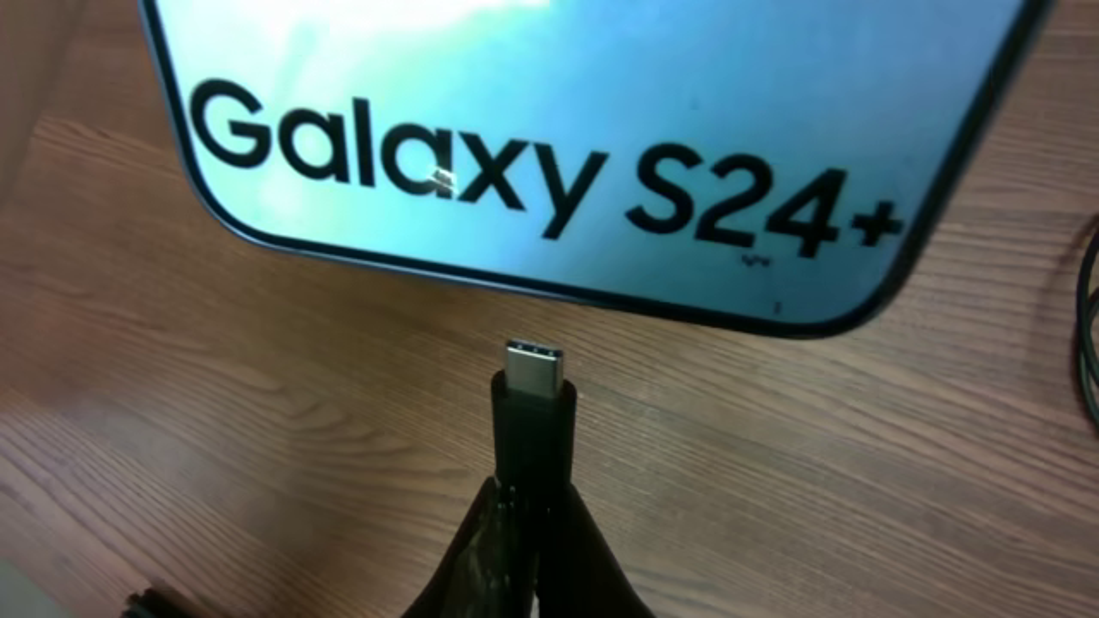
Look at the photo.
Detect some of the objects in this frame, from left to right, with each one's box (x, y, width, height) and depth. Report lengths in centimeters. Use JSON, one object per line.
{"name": "black plastic part", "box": [491, 371, 86, 135], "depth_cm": 8.5}
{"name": "black cable", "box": [1075, 230, 24, 201], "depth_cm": 30.3}

